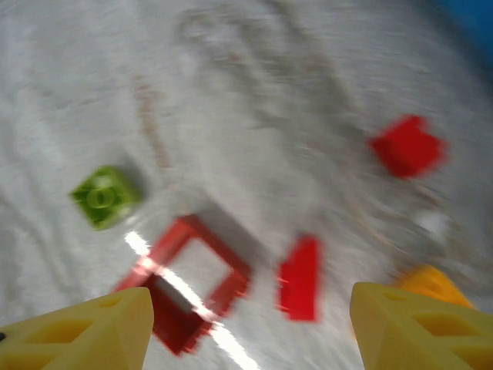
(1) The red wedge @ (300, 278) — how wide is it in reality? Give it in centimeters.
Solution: Probably around 2.3cm.
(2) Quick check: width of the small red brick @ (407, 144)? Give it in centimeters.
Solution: Maybe 3.3cm.
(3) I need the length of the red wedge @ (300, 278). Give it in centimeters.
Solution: Roughly 5.3cm.
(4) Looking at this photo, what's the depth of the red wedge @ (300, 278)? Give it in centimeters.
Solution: Depth: 17.2cm.
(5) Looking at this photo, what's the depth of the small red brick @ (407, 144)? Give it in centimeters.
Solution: Estimated at 16.9cm.
